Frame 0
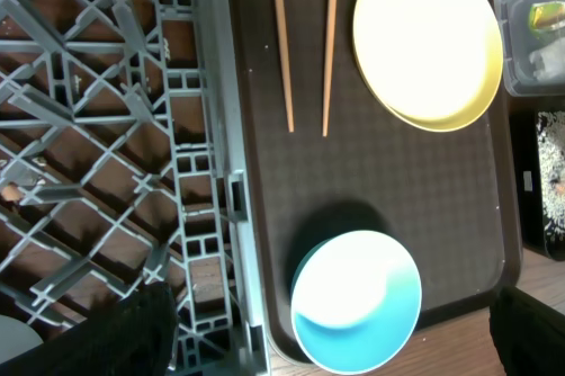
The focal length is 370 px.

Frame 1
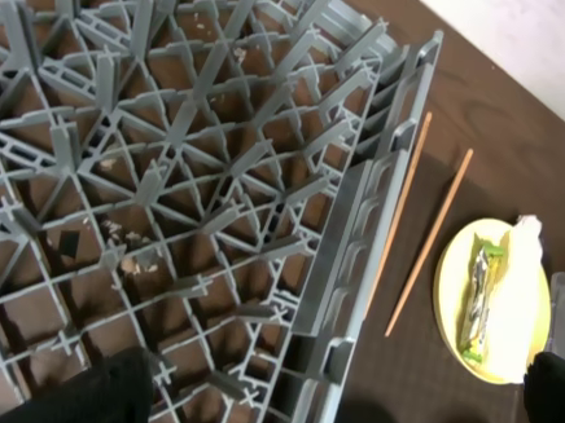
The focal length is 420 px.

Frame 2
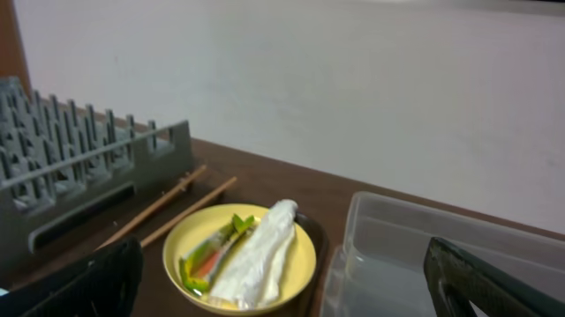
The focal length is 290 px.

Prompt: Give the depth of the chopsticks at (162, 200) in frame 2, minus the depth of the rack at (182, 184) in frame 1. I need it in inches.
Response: 4.4 in.

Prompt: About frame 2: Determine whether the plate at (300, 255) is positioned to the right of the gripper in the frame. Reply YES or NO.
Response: YES.

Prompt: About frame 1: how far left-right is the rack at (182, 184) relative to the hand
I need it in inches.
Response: Left by 4.8 in.

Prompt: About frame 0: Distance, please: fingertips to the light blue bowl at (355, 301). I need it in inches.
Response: 10.7 in.

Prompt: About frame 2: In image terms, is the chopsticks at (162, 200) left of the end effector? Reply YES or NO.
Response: YES.

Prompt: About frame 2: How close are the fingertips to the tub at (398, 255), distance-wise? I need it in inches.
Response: 12.9 in.

